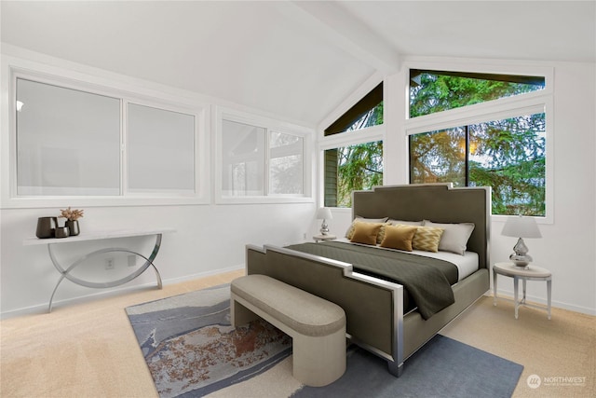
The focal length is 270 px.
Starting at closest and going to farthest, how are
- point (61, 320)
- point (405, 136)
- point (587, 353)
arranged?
1. point (587, 353)
2. point (61, 320)
3. point (405, 136)

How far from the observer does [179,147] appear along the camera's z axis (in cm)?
388

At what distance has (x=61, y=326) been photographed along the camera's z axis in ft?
8.13

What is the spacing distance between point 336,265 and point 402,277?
0.50m

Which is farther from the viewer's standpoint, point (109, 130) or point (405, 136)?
point (405, 136)

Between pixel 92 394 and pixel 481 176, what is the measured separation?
439 centimetres

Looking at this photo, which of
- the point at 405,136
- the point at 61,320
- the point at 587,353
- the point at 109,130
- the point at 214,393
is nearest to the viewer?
the point at 214,393

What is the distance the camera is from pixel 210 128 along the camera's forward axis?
4.02 m

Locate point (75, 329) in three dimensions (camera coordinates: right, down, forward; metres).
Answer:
(-1.99, 1.17, 2.42)

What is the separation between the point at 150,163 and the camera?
366 centimetres

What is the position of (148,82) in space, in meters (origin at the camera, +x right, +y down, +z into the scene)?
(-1.89, -1.48, 3.44)

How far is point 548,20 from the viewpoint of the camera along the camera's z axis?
220 cm

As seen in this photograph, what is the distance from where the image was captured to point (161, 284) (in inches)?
136

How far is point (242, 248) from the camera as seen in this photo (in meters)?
4.43

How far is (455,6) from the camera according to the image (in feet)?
7.81

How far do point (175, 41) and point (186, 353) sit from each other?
3.23 meters

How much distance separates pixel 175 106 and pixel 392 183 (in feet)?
11.2

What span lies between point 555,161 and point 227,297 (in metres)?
3.92

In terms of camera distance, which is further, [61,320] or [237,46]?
[237,46]

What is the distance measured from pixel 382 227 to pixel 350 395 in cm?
221

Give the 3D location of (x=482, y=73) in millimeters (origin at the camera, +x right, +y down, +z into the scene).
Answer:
(2378, -1617, 3488)

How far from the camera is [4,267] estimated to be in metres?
2.67

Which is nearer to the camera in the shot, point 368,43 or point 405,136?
point 368,43
